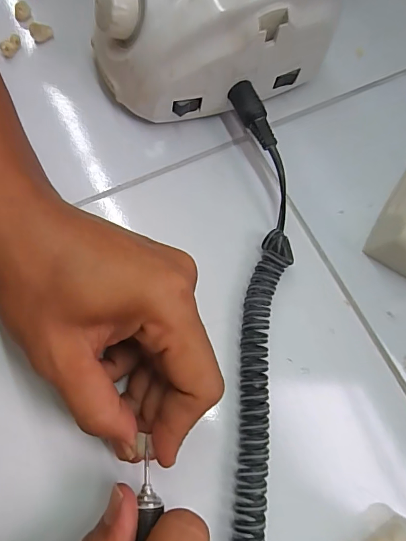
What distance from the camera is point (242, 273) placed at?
0.250 m

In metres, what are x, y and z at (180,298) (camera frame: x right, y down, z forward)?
(-0.011, 0.011, 0.164)

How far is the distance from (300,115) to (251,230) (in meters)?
0.099

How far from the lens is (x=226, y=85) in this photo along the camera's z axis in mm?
248

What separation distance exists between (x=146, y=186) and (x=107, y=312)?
122 mm

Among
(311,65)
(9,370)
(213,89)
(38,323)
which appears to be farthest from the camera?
(311,65)

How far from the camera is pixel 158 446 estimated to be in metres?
0.186

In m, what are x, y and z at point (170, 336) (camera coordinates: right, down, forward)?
(-0.015, 0.027, 0.163)

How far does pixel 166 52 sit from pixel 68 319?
161 mm

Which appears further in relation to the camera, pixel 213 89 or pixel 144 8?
pixel 213 89

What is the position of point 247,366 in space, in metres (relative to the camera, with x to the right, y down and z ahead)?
(0.022, 0.053, 0.225)

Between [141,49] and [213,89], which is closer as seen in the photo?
[141,49]

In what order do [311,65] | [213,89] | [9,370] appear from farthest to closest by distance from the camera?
[311,65] > [213,89] > [9,370]

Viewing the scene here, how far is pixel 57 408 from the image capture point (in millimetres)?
210

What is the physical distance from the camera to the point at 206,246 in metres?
0.257

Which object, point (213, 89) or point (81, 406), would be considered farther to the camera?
point (213, 89)

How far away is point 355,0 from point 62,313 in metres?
0.334

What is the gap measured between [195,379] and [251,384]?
0.200 ft

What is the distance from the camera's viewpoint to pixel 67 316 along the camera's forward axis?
0.161 meters

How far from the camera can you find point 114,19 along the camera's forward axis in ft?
0.694

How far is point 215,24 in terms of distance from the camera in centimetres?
21.5

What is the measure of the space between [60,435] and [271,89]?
25.5cm

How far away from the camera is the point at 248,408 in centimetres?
21.8
